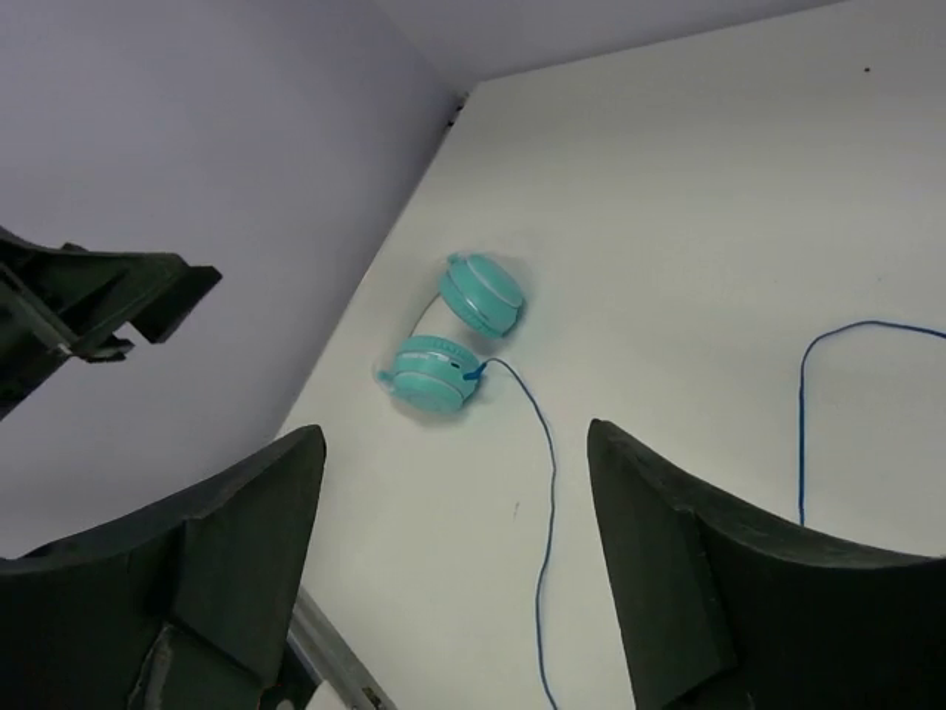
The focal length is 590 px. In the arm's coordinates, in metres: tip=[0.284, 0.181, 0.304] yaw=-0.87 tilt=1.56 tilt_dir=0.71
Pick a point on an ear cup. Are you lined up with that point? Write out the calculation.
Ear cup: pixel (478, 289)
Going straight down, the gripper lands at: (785, 642)
Error right in the picture ≈ -0.145 m
Error up in the picture ≈ 0.303 m
Picture right, in the arm's axes = (cos(yaw), sin(yaw)) = (cos(-0.87), sin(-0.87)) = (0.645, -0.764)
Picture up, in the arm's axes = (-sin(yaw), cos(yaw)) = (0.764, 0.645)
Move = error right × picture right + error up × picture up = -0.145 × (0.645, -0.764) + 0.303 × (0.764, 0.645) = (0.138, 0.306) m
Goal = tip + move = (0.284, 0.181) + (0.138, 0.306) = (0.422, 0.487) m
Length of the move = √(0.138² + 0.306²) = 0.336 m
Lined up (within 0.02 m)? 0.336 ≥ 0.02, so no
